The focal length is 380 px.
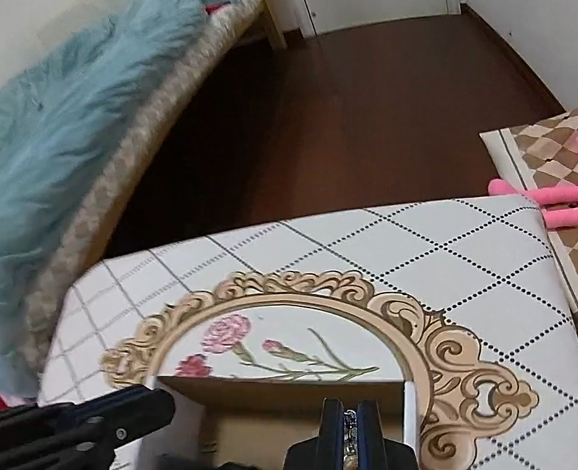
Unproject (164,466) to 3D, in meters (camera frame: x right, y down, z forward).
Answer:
(-0.090, 0.147, 0.212)

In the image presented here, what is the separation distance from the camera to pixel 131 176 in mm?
777

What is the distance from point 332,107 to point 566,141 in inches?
37.07

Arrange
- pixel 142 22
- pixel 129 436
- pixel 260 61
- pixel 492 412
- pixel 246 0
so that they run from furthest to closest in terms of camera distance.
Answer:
pixel 260 61 > pixel 246 0 > pixel 142 22 > pixel 492 412 > pixel 129 436

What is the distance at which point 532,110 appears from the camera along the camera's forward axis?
108.8cm

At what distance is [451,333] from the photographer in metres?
0.259

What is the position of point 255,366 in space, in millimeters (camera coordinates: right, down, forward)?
(-29, 106, 302)

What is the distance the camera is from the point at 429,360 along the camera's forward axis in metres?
0.252

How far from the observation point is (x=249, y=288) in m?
0.358

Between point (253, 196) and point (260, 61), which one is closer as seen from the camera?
point (253, 196)

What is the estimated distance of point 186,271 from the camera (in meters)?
0.408

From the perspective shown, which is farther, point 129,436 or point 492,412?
point 492,412

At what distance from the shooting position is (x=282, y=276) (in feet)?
1.159

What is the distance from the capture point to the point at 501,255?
0.941 ft

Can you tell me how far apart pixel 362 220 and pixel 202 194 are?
102.2cm

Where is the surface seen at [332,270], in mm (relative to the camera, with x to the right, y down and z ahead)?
(39, 31, 337)

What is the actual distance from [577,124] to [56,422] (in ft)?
2.892

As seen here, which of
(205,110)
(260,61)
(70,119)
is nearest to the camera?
(70,119)

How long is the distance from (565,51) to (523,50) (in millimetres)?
386

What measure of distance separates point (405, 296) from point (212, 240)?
0.739 ft

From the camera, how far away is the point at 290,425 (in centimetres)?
25.5

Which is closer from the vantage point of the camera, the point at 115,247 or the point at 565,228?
the point at 565,228

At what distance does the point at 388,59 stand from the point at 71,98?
4.391ft
